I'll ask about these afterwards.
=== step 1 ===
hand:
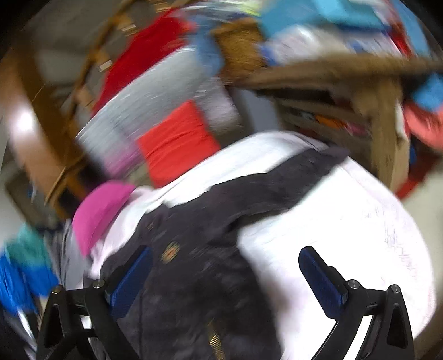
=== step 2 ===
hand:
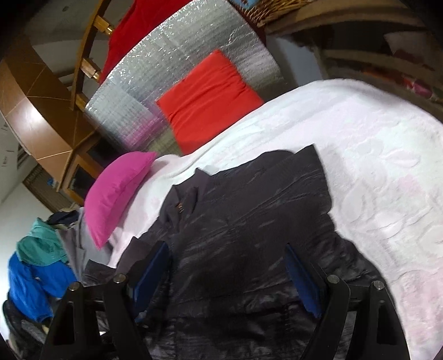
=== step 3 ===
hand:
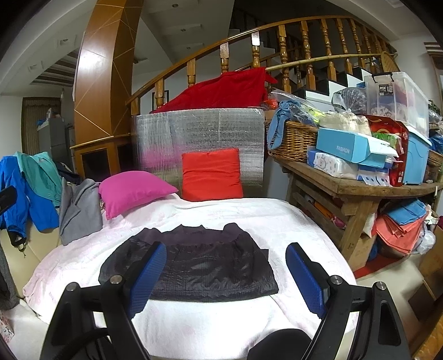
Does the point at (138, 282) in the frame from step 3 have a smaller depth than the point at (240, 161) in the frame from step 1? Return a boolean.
True
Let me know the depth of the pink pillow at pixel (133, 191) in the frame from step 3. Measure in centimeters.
74.9
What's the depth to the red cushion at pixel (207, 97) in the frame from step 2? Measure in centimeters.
63.9
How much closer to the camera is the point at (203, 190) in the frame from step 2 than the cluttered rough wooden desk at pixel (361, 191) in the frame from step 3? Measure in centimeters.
14.2
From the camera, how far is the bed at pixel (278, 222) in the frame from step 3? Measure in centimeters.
72.9
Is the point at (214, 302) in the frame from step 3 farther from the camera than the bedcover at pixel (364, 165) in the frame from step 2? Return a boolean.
True
